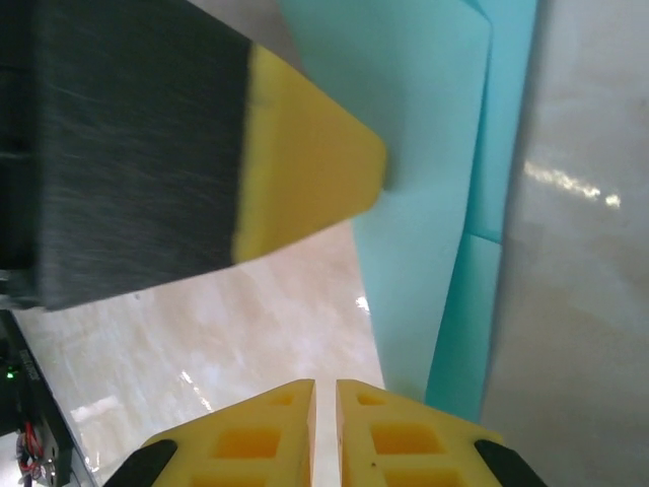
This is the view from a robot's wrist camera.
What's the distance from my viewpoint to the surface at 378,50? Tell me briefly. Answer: Roughly 9.8 cm.
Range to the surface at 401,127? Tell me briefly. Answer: Depth: 9.6 cm.
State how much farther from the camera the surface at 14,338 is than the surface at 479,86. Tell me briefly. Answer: Just about 28.5 cm.
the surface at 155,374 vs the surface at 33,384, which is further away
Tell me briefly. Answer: That would be the surface at 33,384.
